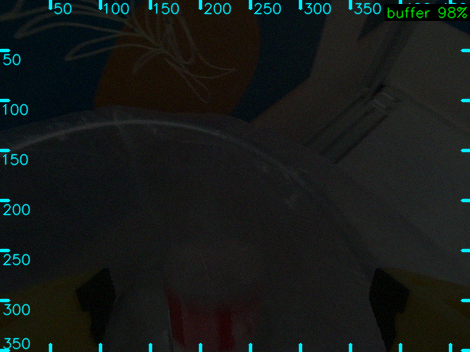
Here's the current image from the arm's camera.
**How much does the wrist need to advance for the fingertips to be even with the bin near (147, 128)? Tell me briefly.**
98 millimetres from the fingertips.

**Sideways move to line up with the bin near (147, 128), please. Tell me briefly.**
Approximately 55 millimetres left.

